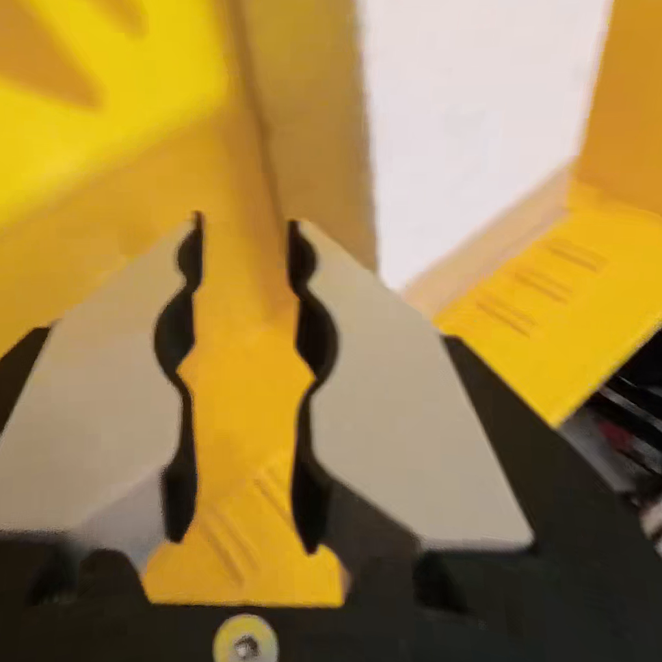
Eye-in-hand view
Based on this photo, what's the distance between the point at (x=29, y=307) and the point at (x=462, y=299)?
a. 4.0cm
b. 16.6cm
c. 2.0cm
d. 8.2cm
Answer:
b
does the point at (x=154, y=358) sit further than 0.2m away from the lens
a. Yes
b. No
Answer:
b
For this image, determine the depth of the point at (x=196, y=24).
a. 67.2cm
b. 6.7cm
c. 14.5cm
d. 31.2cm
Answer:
c
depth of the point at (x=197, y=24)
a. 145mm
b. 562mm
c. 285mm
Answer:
a
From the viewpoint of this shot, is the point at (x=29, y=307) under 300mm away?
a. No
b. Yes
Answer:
b
